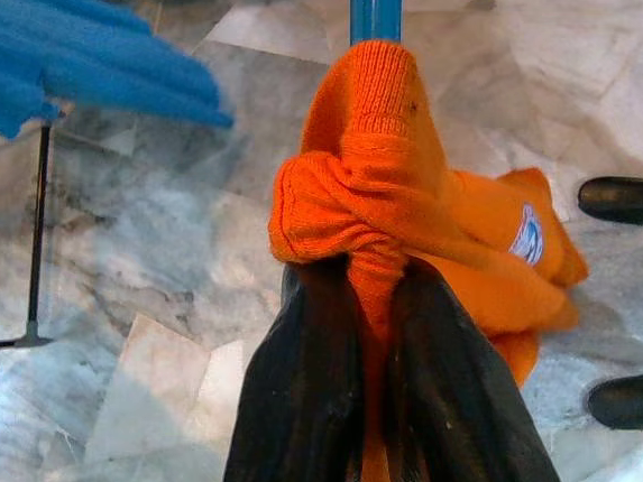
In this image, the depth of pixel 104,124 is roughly 41.6 inches.
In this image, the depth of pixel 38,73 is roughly 23.2 inches.
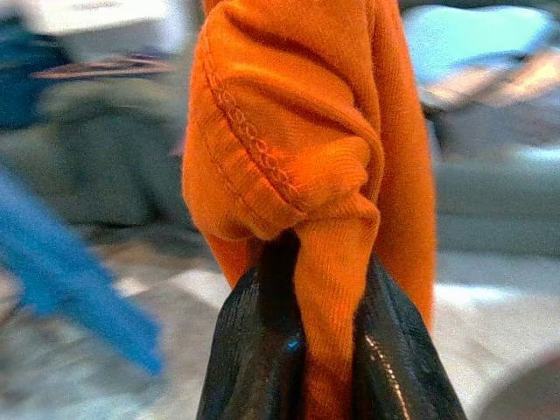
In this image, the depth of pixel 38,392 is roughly 33.8 inches.
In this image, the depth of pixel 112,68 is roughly 36.5 inches.
